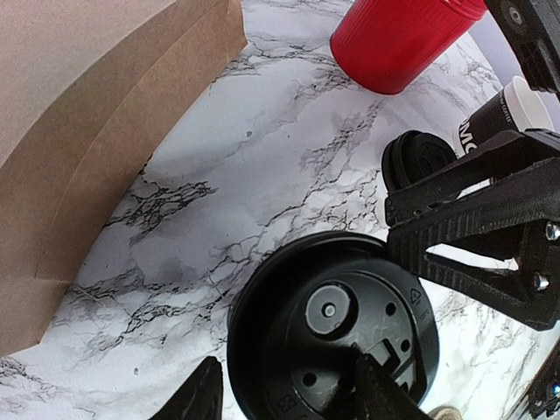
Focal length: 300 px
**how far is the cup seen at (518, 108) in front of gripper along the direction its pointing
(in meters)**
It's 0.176 meters.

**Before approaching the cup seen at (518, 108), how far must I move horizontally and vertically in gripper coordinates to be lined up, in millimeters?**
The gripper should go 226 millimeters to the right and 93 millimeters up.

